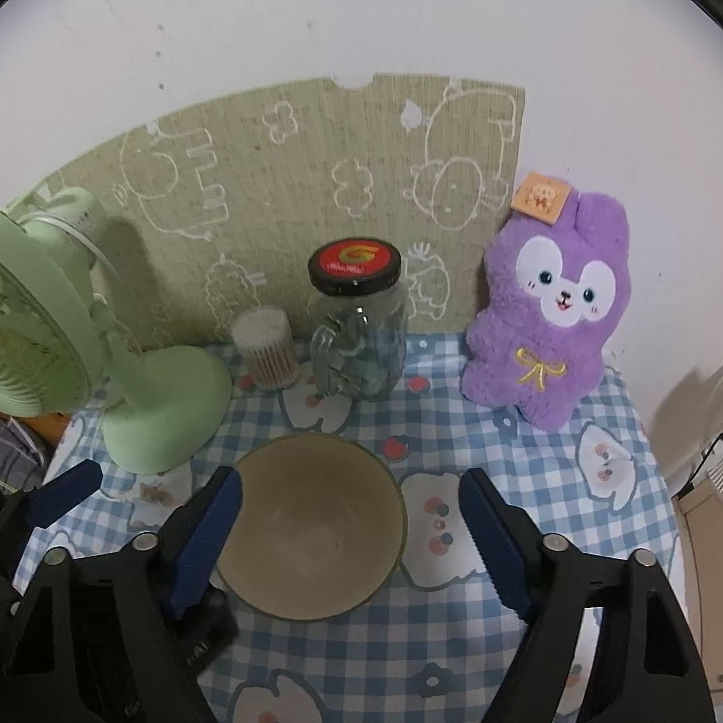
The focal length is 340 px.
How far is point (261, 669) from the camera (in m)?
0.180
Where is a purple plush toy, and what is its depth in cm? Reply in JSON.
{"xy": [561, 280], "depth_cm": 22.1}
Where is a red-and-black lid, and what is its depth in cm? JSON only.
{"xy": [347, 267], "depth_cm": 24.2}
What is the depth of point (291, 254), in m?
0.316
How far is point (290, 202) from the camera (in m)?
0.275
